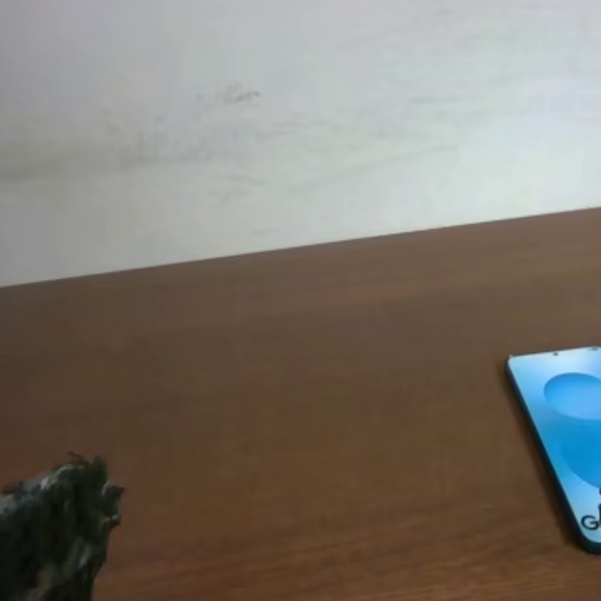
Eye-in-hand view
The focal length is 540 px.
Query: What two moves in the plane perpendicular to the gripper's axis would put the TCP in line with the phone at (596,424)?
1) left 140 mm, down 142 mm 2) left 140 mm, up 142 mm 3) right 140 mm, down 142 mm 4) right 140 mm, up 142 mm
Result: 3
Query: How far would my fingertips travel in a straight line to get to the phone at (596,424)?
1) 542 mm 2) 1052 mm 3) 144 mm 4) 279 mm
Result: 4
